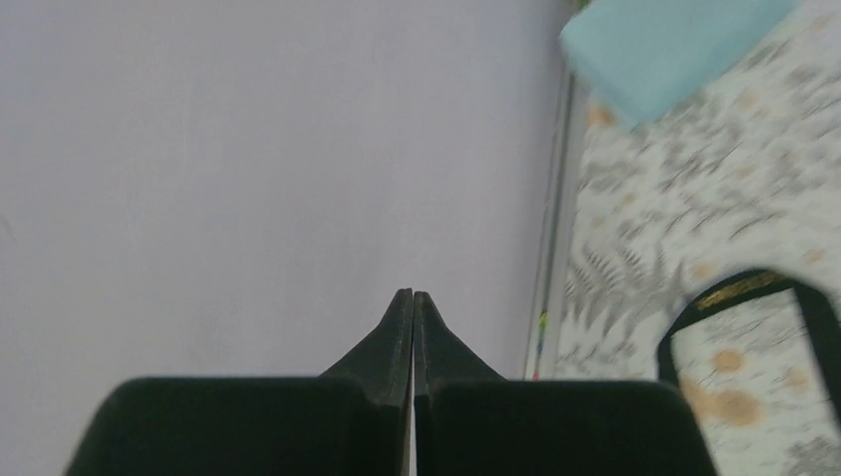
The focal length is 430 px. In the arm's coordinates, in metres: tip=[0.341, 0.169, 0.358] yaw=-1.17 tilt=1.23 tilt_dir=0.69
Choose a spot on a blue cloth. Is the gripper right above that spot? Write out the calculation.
Blue cloth: at (650, 49)
Spot straight below the gripper: (647, 331)
Error right in the image ≈ 0.045 m
Error up in the image ≈ 0.272 m
Image right, in the arm's axes = (cos(yaw), sin(yaw)) = (cos(-1.17), sin(-1.17)) = (0.390, -0.921)
Image up, in the arm's axes = (-sin(yaw), cos(yaw)) = (0.921, 0.390)
Move = error right × image right + error up × image up = 0.045 × (0.390, -0.921) + 0.272 × (0.921, 0.390) = (0.268, 0.065) m
Target = tip + move = (0.341, 0.169) + (0.268, 0.065) = (0.609, 0.234) m
Distance to move = √(0.268² + 0.065²) = 0.276 m
Lined up (within 0.02 m)? 0.276 ≥ 0.02, so no
